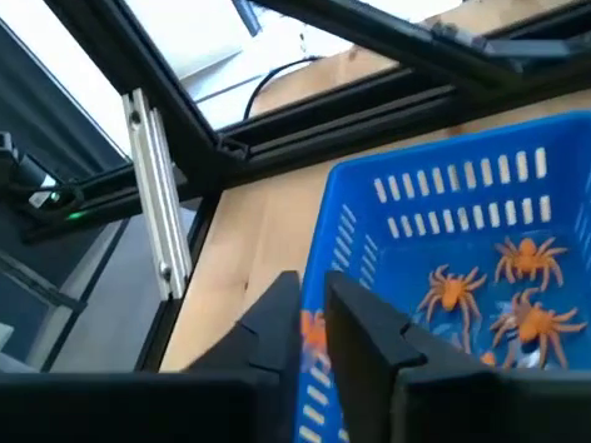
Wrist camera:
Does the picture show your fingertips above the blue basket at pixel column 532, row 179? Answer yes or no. No.
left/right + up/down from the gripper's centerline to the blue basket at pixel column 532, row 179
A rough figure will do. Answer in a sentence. Lining the jaws up with the blue basket at pixel column 532, row 179 requires a translation of 103 mm to the right and 8 mm up.
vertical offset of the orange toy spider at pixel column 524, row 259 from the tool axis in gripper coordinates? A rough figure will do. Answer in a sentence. The up/down move of the end effector in its own frame that lines it up with the orange toy spider at pixel column 524, row 259 is 26 mm down.
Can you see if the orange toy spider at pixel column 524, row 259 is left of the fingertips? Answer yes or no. No
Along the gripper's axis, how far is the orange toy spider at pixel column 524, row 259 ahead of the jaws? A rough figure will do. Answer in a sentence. Depth-wise, along the approach, the orange toy spider at pixel column 524, row 259 lies in front of the fingers by 69 mm.
